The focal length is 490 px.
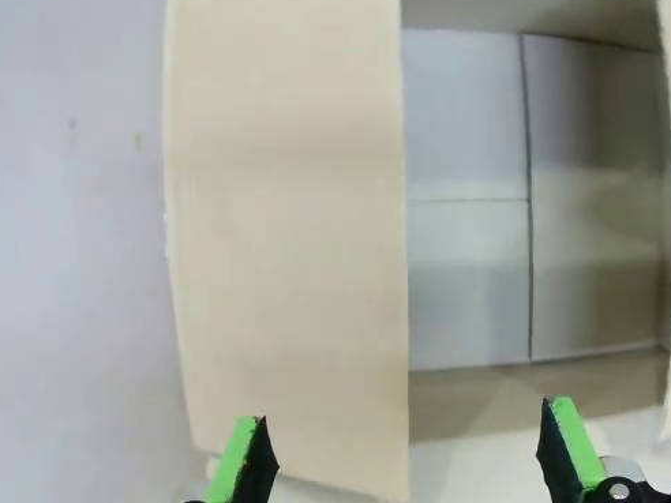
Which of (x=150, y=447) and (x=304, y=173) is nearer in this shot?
(x=304, y=173)

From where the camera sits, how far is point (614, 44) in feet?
1.069

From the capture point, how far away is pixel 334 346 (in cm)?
20.3

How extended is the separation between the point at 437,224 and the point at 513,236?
59mm

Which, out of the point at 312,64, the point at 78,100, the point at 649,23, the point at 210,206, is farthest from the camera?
the point at 78,100

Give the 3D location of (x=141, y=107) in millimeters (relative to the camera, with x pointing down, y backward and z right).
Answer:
(-105, -330, -141)

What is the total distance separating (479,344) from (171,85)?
27.3 centimetres

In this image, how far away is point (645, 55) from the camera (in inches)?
13.01

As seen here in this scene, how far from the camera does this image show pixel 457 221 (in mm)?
343

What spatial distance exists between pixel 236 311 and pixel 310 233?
0.055 metres

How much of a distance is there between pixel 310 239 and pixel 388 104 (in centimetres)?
6.3

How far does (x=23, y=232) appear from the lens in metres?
0.337

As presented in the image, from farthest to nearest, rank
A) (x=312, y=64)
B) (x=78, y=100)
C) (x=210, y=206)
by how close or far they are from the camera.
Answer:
1. (x=78, y=100)
2. (x=210, y=206)
3. (x=312, y=64)

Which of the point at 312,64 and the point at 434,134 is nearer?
the point at 312,64

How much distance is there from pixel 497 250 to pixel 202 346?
219 millimetres

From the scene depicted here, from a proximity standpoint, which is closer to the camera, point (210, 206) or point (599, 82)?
point (210, 206)

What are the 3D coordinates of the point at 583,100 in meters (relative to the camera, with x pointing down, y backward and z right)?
(-0.118, -0.332, 0.187)

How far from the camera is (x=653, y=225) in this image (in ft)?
1.133

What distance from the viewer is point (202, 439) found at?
24.8 centimetres

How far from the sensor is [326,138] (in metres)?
0.195

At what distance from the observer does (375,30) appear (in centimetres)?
18.0

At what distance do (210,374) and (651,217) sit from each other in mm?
349

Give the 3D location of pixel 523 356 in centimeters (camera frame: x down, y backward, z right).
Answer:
(8.0, -35.5, 14.4)
